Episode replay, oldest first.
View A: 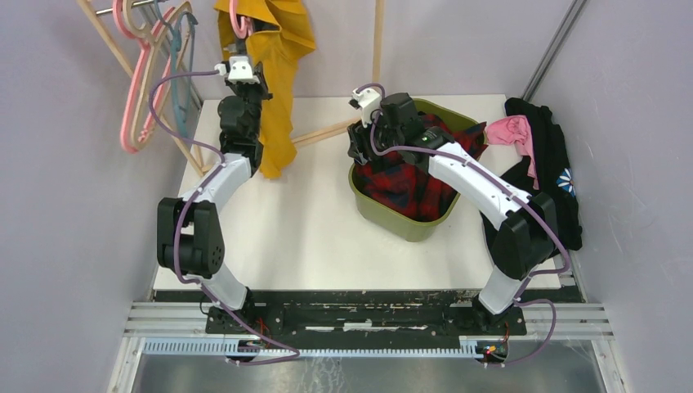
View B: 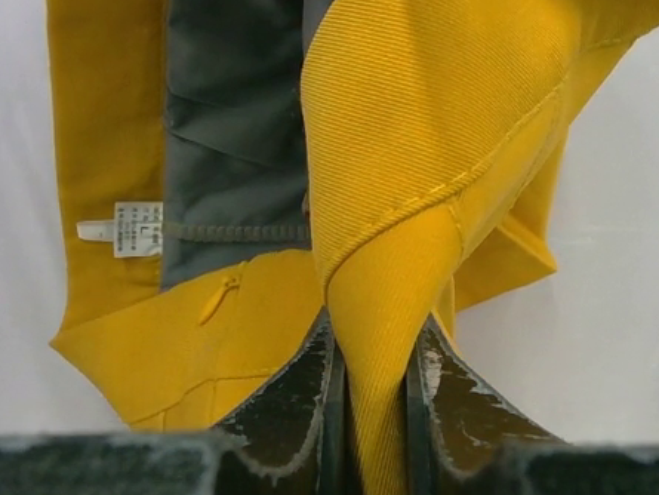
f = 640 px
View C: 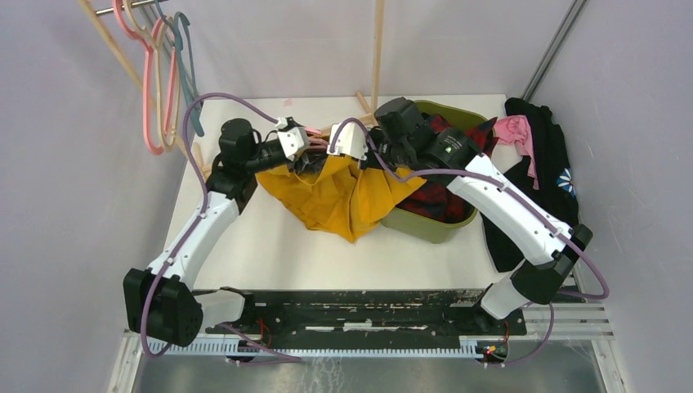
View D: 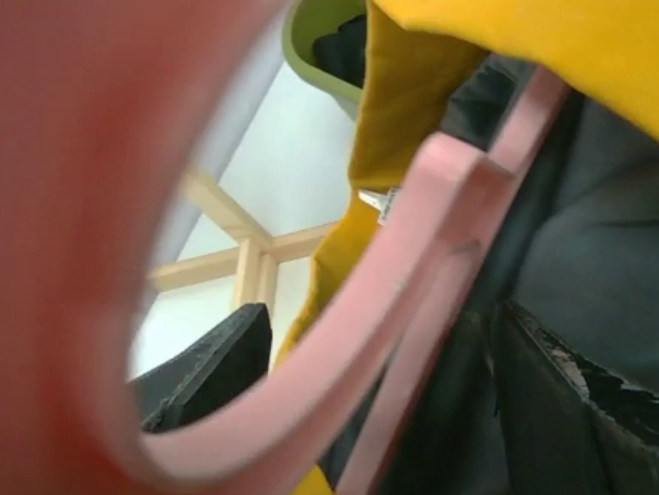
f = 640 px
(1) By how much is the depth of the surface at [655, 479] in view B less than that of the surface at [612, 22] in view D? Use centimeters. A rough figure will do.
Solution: 6cm
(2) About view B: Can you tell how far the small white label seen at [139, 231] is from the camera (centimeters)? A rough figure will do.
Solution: 27cm
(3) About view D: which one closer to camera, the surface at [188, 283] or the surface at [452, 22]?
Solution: the surface at [452, 22]
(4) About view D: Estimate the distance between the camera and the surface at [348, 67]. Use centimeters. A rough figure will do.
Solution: 45cm
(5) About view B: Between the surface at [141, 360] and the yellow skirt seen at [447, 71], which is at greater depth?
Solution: the surface at [141, 360]
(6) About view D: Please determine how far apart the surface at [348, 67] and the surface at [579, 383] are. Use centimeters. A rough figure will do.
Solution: 38cm
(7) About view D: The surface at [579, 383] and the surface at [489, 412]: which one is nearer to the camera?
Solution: the surface at [579, 383]
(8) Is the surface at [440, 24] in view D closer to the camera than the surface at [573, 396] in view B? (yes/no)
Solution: yes
